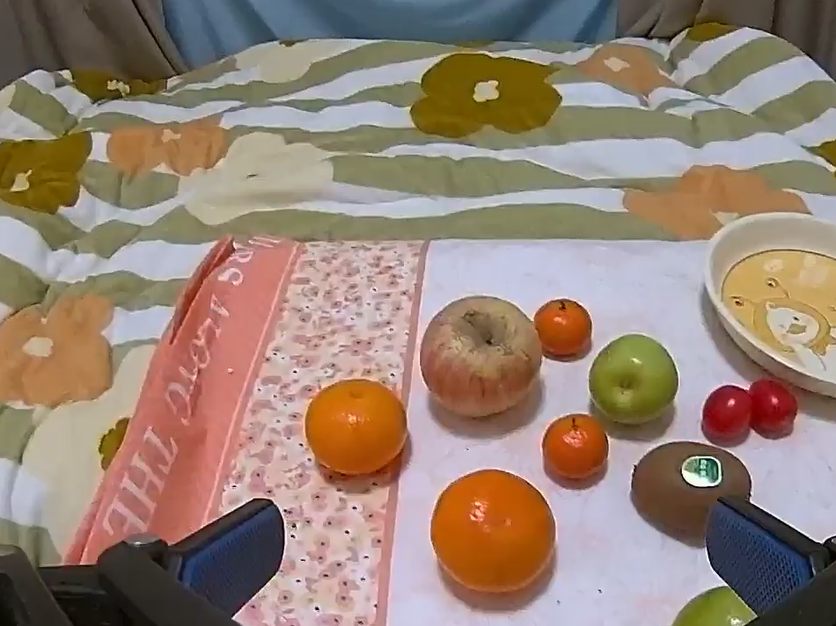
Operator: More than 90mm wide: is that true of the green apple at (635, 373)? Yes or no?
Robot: No.
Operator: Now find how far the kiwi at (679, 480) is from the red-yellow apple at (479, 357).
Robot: 129mm.
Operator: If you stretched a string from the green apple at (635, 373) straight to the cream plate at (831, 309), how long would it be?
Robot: 207mm.
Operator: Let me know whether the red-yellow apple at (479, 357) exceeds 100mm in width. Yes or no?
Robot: No.
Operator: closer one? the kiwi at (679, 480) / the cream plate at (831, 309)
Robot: The kiwi.
